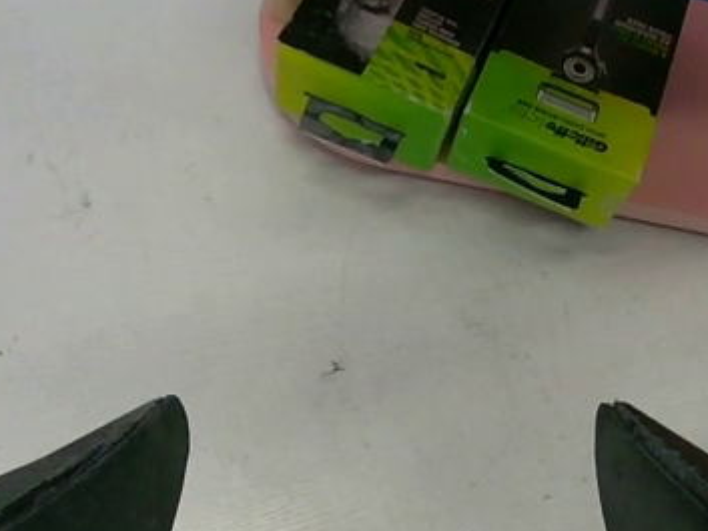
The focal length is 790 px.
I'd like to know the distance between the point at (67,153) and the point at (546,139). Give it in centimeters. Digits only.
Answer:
27.0
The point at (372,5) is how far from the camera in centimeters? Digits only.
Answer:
42.7
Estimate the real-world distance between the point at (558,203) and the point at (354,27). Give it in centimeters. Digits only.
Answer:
14.0
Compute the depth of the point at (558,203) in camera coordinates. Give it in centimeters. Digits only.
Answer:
40.7
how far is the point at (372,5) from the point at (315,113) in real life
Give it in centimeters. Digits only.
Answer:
6.4
